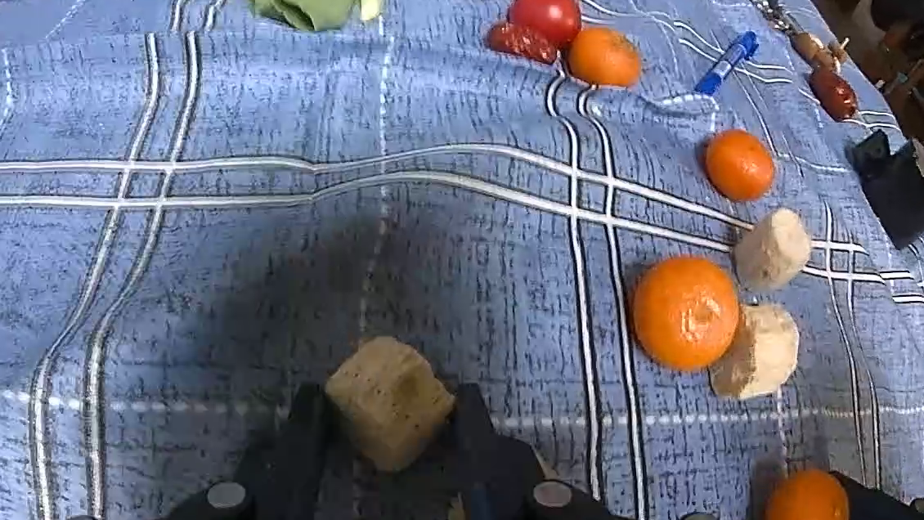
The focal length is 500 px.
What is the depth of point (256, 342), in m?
0.127
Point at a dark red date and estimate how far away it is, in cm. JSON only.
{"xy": [513, 39], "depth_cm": 18.9}
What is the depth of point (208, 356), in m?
0.121
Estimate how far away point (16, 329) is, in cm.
11.9
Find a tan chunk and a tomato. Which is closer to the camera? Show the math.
Tan chunk: at (390, 397), depth ≈ 10.5 cm
Tomato: at (544, 10), depth ≈ 19.1 cm
Comparison: 10.5 < 19.1
Answer: tan chunk
